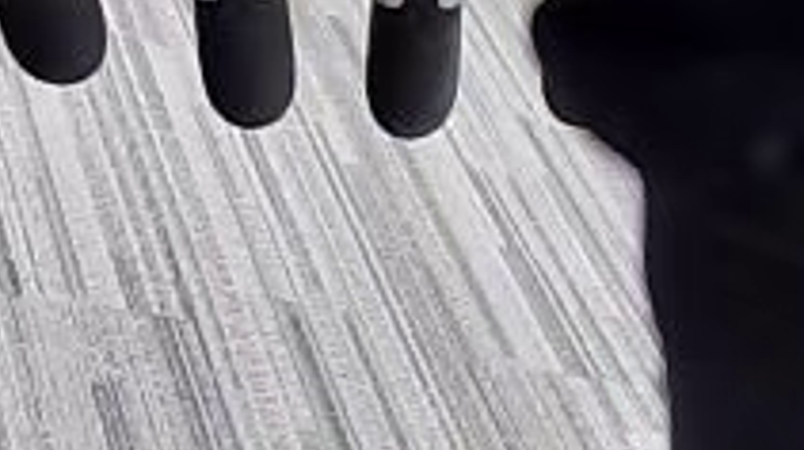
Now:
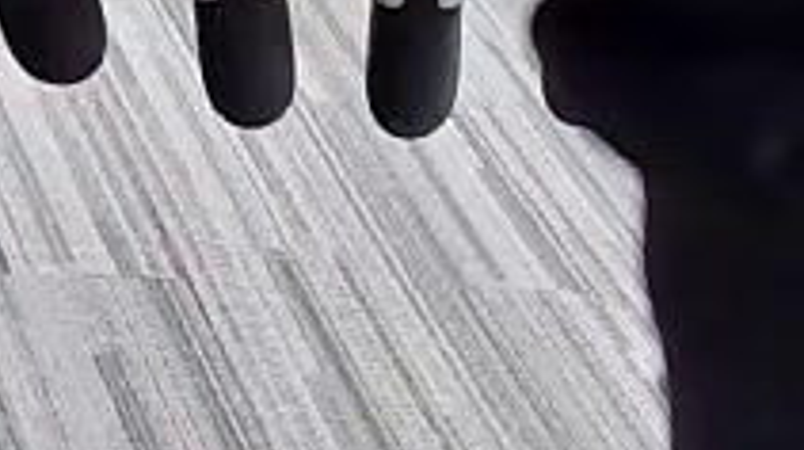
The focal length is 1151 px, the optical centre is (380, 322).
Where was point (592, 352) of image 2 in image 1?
[592, 438]
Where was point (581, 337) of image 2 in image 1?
[583, 422]
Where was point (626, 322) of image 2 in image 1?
[628, 407]
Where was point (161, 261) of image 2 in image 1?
[172, 301]
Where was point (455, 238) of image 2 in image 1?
[468, 310]
